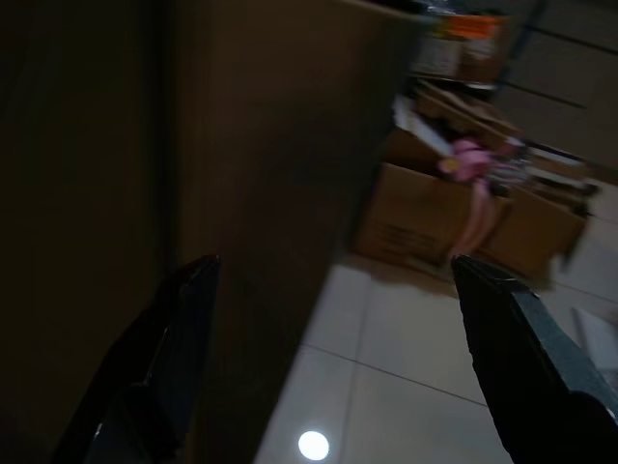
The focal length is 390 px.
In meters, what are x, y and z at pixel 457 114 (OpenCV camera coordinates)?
(0.338, -0.270, 0.879)

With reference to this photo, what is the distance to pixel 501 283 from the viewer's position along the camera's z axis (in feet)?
0.276

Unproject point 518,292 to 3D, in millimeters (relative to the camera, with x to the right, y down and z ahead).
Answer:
(44, 13, 81)

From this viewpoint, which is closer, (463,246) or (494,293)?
(494,293)

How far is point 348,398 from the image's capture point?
2.736 feet

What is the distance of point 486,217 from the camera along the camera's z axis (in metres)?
0.925

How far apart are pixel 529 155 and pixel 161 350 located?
0.991 m

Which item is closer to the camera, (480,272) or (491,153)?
(480,272)

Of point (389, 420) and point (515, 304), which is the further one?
point (389, 420)

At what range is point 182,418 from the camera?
0.257 ft

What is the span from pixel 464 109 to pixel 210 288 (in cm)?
91.9

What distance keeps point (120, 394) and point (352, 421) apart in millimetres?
830

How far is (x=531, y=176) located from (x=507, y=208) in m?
0.088

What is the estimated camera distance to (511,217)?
920 mm

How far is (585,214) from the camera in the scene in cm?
87.9

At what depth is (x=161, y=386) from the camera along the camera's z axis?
0.229 ft

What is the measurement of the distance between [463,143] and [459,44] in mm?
218

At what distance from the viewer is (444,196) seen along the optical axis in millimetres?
921

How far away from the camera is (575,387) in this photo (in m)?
0.063

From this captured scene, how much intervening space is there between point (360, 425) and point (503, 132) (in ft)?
2.370

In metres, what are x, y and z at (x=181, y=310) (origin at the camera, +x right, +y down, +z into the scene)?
(-0.027, 0.016, 0.080)
